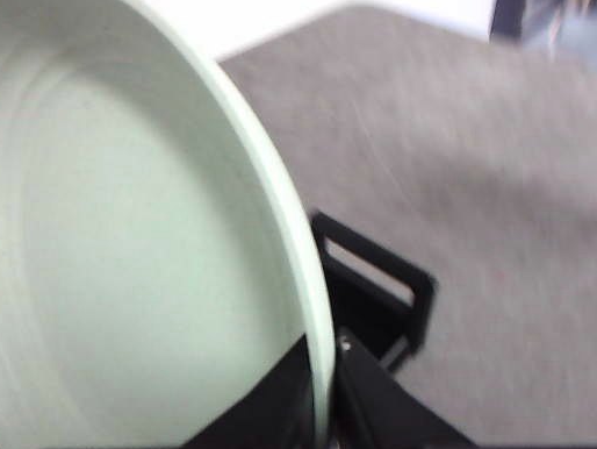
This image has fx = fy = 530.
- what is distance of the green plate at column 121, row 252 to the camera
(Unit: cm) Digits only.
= 18.2
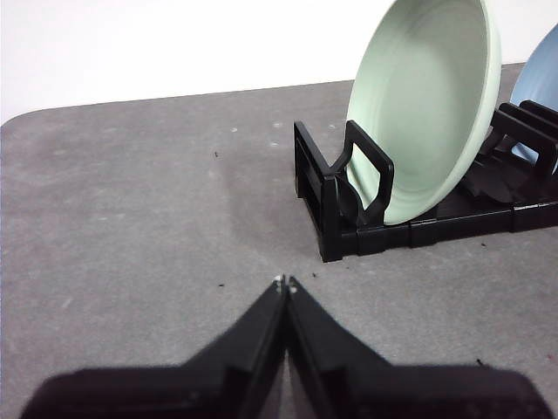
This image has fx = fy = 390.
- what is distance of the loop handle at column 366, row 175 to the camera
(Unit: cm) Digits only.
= 39.3
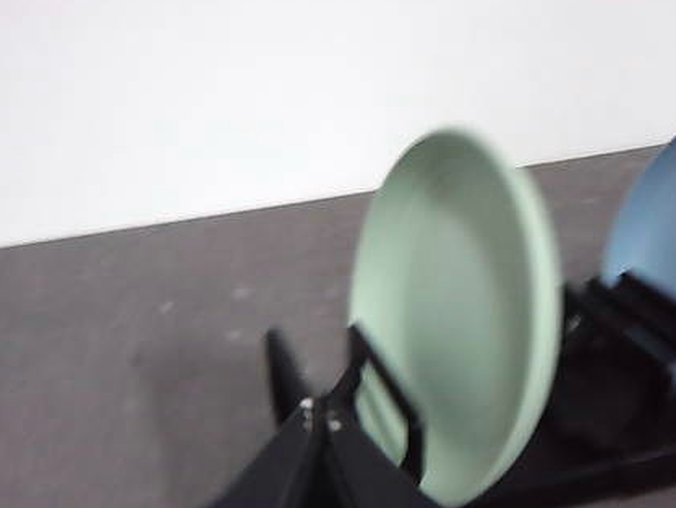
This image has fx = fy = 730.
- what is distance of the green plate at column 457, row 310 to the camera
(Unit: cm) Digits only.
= 40.8
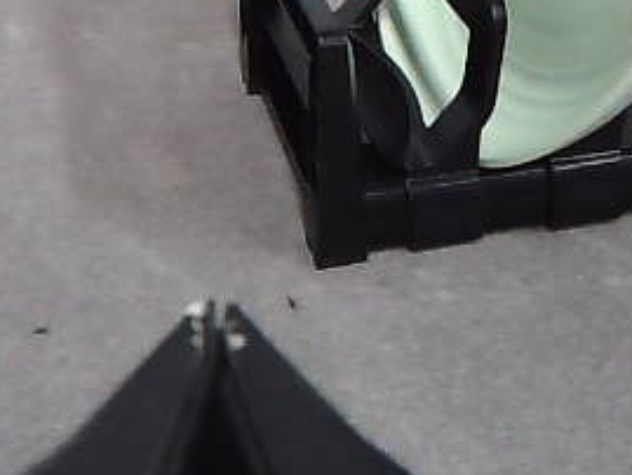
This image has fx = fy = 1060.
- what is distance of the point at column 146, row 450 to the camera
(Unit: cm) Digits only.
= 9.4
